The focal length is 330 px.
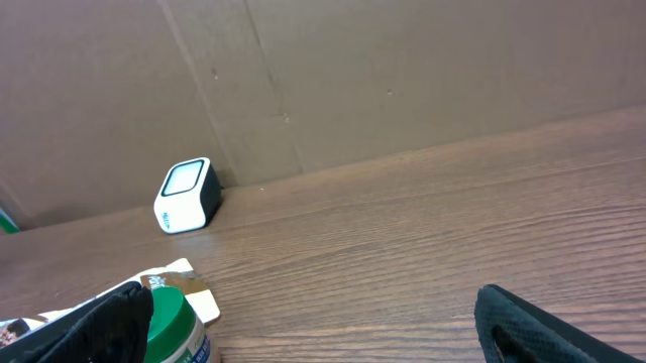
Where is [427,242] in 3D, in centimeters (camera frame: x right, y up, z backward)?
(12.4, -7.2, -37.7)

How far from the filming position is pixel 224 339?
0.333 meters

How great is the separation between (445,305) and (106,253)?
1.895ft

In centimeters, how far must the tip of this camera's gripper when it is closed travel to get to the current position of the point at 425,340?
22.1

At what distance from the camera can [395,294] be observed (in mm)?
323

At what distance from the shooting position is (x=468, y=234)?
0.370m

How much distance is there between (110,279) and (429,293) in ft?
1.536

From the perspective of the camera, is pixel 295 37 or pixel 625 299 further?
pixel 295 37

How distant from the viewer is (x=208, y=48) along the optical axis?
1.895 feet

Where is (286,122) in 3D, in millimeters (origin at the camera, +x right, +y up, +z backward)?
(-64, 109, -622)

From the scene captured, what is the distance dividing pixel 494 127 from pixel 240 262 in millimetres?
479

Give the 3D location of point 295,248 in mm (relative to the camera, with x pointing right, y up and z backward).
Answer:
(-33, -92, -439)

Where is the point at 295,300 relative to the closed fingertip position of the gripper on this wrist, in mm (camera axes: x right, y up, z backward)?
(-27, -96, -259)

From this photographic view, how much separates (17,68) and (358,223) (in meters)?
0.752

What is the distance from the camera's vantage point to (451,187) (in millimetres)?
463

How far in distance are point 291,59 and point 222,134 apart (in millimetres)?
206

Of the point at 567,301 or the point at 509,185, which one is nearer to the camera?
the point at 567,301

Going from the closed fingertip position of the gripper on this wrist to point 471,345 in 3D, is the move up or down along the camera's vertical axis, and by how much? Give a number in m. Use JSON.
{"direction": "down", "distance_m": 0.097}

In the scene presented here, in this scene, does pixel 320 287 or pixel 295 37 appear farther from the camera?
pixel 295 37

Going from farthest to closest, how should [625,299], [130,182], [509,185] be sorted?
[130,182], [509,185], [625,299]

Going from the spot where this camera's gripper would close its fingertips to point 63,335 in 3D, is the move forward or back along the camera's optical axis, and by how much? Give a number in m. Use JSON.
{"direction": "back", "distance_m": 0.031}

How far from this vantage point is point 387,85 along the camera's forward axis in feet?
1.851

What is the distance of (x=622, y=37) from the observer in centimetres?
48.4

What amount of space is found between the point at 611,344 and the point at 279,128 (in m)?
0.535

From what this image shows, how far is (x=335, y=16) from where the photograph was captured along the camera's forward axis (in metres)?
0.525

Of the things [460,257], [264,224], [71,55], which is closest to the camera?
[460,257]

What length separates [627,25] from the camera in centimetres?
47.6
